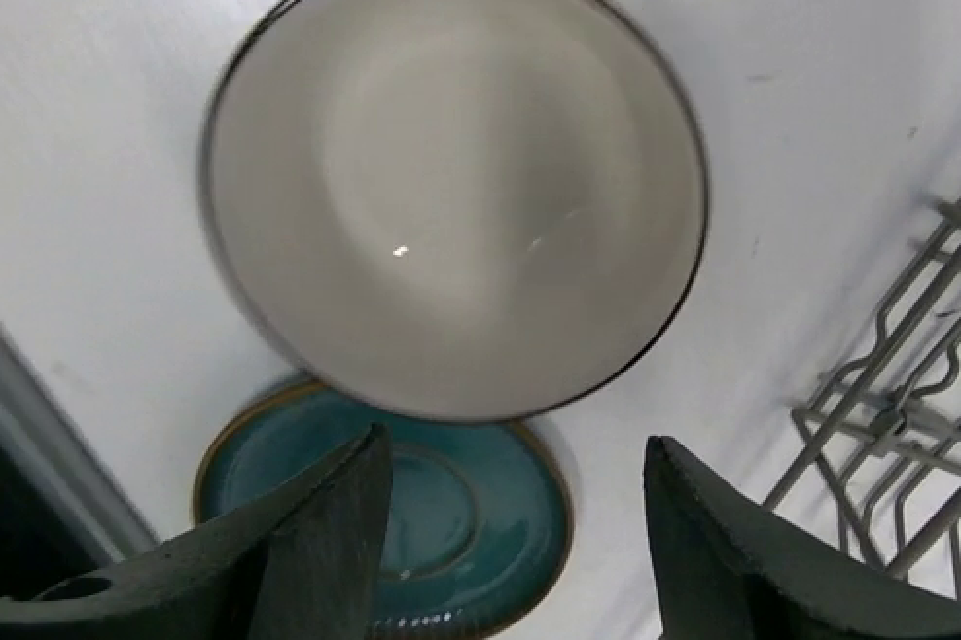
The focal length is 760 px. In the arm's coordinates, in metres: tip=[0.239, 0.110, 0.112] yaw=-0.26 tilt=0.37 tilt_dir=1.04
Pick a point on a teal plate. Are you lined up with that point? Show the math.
Teal plate: at (481, 522)
Spot straight below the gripper: (496, 243)
Error right in the picture ≈ -0.010 m
Error up in the picture ≈ -0.114 m
Picture right, in the arm's axes = (cos(yaw), sin(yaw)) = (cos(-0.26), sin(-0.26)) = (0.966, -0.257)
Picture up, in the arm's axes = (-sin(yaw), cos(yaw)) = (0.257, 0.966)
Move = error right × picture right + error up × picture up = -0.010 × (0.966, -0.257) + (-0.114) × (0.257, 0.966) = (-0.039, -0.108) m
New position = tip + move = (0.239, 0.110) + (-0.039, -0.108) = (0.200, 0.002) m
Distance to move = √((-0.039)² + (-0.108)²) = 0.115 m
Lined up (within 0.02 m)? 0.115 ≥ 0.02, so no
